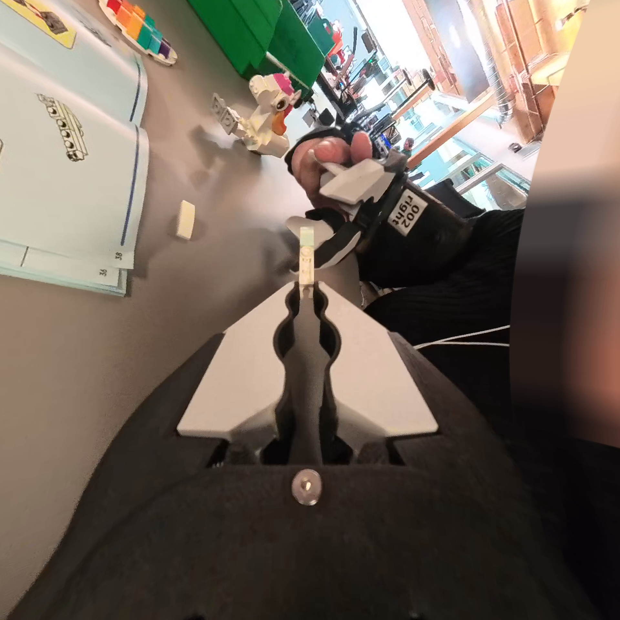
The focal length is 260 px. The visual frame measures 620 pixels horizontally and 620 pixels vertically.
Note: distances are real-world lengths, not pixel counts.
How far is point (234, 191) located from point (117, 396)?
198 millimetres

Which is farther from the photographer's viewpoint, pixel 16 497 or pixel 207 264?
pixel 207 264

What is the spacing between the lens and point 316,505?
0.161ft

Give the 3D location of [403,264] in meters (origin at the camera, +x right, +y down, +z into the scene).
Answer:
(0.136, -0.065, 0.377)

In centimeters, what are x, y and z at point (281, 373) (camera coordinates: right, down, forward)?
(-0.9, 1.9, 7.9)

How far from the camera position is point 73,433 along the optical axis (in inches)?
3.59

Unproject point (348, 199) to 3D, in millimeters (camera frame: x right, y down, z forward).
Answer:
(25, -71, 168)

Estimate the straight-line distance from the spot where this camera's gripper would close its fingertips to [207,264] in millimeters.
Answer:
74

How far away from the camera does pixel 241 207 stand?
0.781 ft

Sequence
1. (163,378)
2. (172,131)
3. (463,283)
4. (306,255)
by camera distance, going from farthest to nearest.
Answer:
1. (463,283)
2. (172,131)
3. (306,255)
4. (163,378)

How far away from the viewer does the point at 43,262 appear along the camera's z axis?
10.5cm

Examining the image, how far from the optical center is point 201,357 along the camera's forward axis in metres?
0.08

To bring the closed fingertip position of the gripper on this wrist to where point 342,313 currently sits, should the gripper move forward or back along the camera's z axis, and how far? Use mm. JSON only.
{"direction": "back", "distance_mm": 46}

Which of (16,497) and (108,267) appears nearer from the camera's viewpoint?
(16,497)

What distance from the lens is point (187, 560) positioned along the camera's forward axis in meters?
0.04

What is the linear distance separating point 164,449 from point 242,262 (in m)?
0.16

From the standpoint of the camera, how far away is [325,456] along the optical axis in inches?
6.76

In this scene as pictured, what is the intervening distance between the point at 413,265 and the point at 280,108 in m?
0.25

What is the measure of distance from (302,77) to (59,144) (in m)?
0.59

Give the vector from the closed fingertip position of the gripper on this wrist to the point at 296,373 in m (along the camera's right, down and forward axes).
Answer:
(-0.010, 0.062, 0.038)

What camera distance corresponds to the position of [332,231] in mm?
246

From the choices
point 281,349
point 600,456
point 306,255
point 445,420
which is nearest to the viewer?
point 445,420

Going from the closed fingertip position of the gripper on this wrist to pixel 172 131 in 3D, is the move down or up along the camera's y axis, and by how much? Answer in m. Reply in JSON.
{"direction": "up", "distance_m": 0.132}

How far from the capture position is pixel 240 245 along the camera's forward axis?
211 millimetres

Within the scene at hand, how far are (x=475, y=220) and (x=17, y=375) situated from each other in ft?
1.46

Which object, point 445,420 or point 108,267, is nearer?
point 445,420

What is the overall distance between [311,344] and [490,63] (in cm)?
621.0
